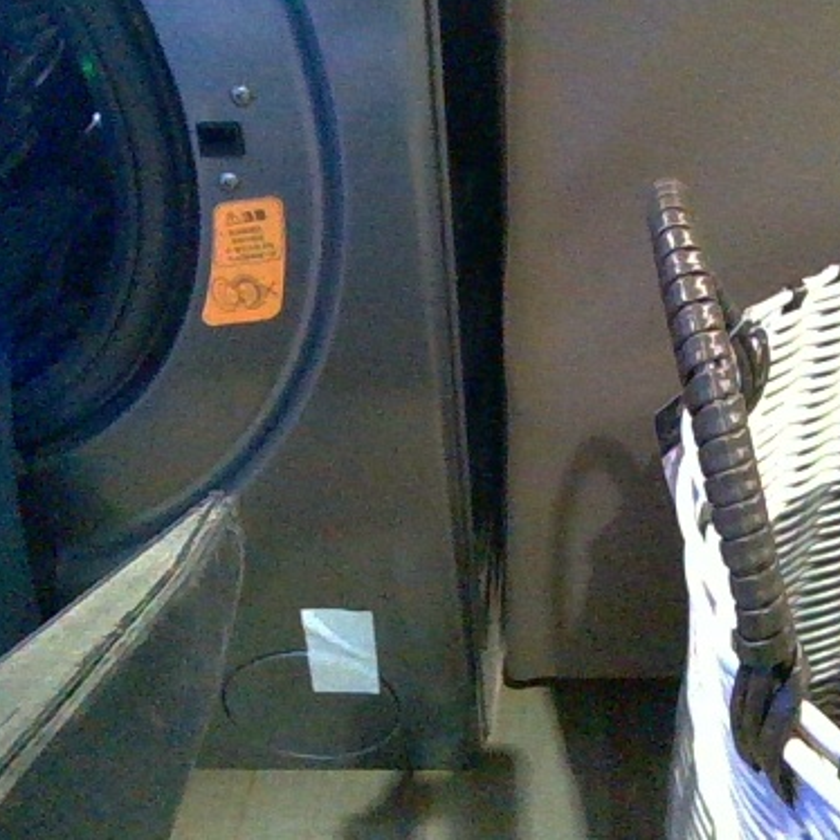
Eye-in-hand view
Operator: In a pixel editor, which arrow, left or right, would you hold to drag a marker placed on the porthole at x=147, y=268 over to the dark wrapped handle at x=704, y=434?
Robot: right
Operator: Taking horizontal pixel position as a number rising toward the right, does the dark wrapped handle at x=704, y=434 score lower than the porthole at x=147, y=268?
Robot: no
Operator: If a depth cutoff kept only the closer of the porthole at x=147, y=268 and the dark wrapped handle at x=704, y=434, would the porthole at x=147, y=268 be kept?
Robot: no
